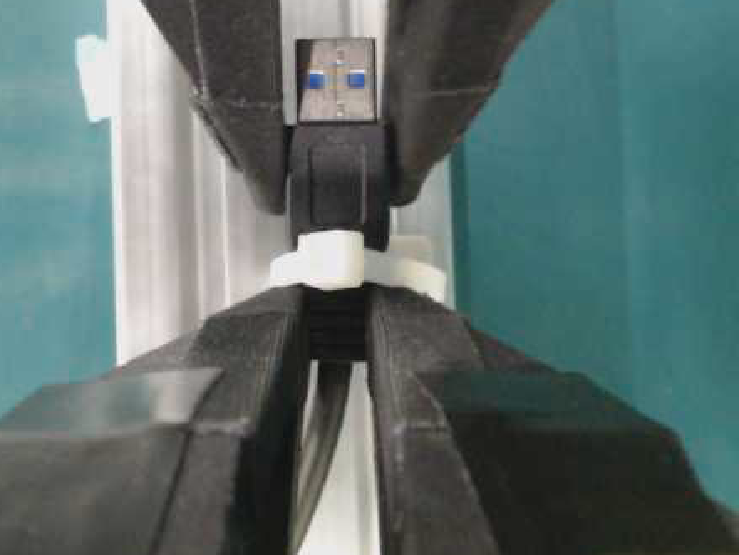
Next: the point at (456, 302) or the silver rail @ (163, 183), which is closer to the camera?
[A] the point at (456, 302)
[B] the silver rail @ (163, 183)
B
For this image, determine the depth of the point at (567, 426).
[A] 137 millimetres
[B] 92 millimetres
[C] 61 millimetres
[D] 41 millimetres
B
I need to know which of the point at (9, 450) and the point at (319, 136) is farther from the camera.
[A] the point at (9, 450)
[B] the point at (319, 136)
B
